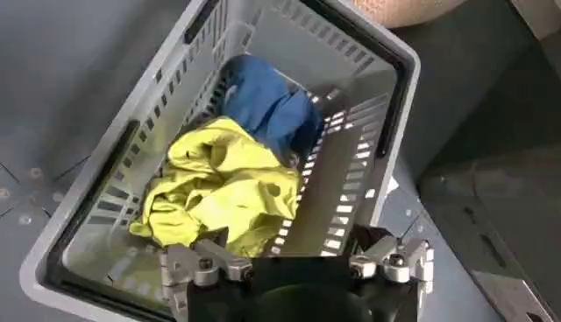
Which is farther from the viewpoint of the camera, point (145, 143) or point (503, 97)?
point (503, 97)

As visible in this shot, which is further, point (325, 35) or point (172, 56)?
point (325, 35)

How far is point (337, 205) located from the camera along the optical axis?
15.39 inches

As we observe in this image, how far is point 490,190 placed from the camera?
0.51 m

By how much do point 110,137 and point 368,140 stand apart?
12.40 inches

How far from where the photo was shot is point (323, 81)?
1.674 ft

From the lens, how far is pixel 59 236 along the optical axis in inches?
9.59

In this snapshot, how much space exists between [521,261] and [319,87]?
0.49 m

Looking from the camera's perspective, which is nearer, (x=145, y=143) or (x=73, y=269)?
(x=73, y=269)

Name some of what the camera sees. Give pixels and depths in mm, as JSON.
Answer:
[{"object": "basket", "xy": [351, 141], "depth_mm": 445}]

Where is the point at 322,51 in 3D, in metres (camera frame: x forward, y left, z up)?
(0.454, -0.064, 0.179)

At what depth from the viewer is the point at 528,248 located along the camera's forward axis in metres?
0.50

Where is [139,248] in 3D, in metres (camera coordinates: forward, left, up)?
(0.421, 0.207, -0.123)

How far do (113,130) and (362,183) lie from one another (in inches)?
11.22

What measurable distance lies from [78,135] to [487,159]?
709 millimetres

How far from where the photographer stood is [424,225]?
64.8 cm

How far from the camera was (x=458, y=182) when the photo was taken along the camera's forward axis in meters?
0.56

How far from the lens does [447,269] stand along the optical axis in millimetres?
647
